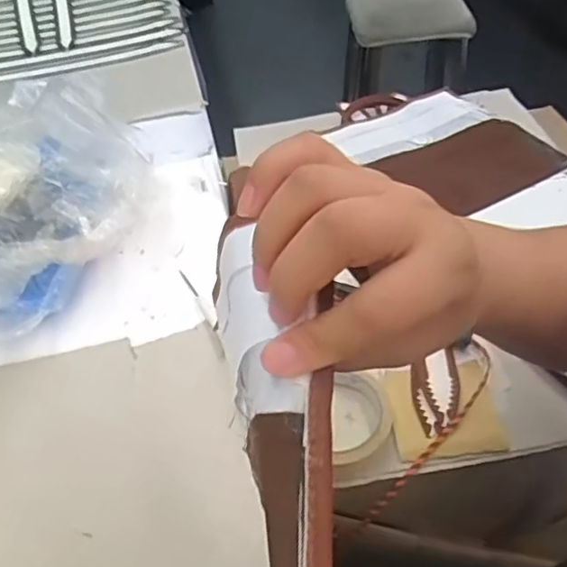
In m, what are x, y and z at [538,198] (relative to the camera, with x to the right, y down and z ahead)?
(0.284, -0.094, 0.684)

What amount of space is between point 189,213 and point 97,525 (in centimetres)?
34.8

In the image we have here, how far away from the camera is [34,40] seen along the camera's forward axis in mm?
1071

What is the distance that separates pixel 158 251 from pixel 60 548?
0.309 m

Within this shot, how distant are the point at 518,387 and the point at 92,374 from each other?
371 mm

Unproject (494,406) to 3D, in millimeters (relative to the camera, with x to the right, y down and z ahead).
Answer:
(175, 102, 508)

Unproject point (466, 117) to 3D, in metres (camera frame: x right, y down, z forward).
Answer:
(0.235, -0.213, 0.790)

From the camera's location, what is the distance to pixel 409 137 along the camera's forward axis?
769 mm

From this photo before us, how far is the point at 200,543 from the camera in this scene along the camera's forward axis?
0.438 m

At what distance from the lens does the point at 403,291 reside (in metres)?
0.199

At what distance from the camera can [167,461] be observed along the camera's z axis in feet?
1.598

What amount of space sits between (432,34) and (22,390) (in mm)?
1409

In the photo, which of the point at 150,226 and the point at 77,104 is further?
the point at 150,226

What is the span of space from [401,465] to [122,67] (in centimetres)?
75.2

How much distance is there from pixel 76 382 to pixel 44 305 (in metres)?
0.084

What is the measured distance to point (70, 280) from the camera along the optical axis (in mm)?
584

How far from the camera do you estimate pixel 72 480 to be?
478 mm

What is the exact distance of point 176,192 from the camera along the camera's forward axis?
709mm

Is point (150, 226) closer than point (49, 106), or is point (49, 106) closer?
point (49, 106)

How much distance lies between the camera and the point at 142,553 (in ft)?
1.430
